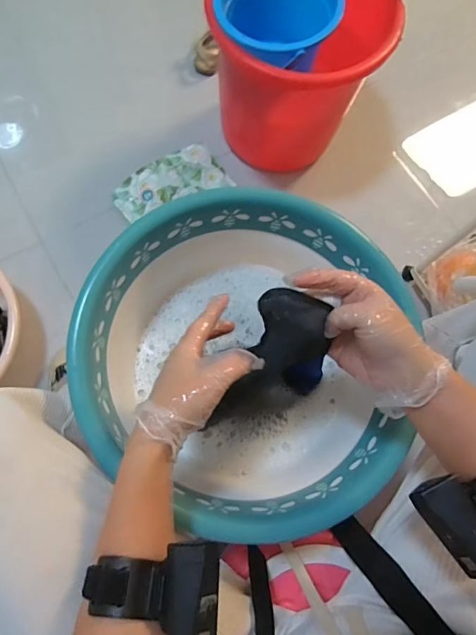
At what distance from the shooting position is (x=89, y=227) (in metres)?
0.910

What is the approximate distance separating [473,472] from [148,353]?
37.4cm

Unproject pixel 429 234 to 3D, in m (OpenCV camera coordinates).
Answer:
(0.430, -0.187, 0.966)

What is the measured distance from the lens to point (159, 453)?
1.057 feet

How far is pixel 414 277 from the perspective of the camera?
2.804ft

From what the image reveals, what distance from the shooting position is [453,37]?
3.754 ft

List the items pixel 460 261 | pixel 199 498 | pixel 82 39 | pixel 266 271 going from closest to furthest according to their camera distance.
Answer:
pixel 199 498 < pixel 266 271 < pixel 460 261 < pixel 82 39

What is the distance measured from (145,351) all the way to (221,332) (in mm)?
152

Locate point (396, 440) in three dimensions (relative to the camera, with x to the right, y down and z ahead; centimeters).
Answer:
(16.1, 12.6, 43.6)

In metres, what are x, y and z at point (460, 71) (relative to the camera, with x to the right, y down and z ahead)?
(0.583, -0.650, 1.135)

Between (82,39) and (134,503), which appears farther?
(82,39)

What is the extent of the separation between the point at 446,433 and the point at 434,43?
1.216 m

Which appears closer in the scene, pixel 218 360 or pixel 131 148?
pixel 218 360

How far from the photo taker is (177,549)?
28.8cm

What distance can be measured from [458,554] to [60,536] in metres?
0.297

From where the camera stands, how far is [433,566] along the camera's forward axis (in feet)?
1.305

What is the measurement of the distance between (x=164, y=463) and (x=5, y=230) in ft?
2.450

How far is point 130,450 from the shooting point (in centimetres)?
32.6

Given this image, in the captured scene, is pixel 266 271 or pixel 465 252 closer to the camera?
pixel 266 271

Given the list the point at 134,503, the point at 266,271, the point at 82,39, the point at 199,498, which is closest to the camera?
the point at 134,503

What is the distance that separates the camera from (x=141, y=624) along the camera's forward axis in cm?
27.9

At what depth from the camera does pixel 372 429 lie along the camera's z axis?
478mm

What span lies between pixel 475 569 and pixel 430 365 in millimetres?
146
